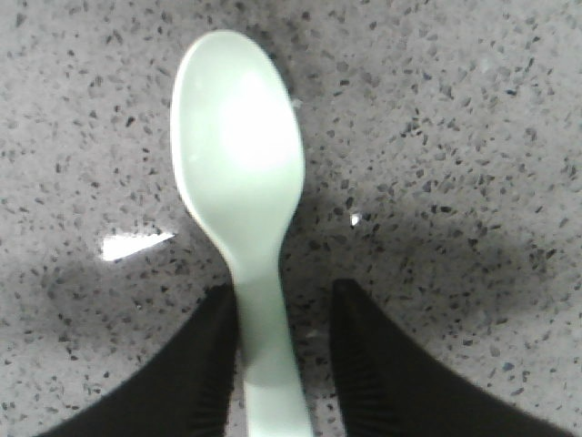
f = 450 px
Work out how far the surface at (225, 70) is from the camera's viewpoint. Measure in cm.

About 11.0 centimeters

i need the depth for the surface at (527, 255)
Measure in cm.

About 13.1 centimeters

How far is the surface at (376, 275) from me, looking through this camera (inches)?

About 5.1 inches

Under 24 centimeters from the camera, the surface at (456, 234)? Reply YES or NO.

YES

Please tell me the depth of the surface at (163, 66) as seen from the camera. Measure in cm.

About 11.9 centimeters

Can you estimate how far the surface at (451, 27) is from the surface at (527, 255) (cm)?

About 6.8 centimeters

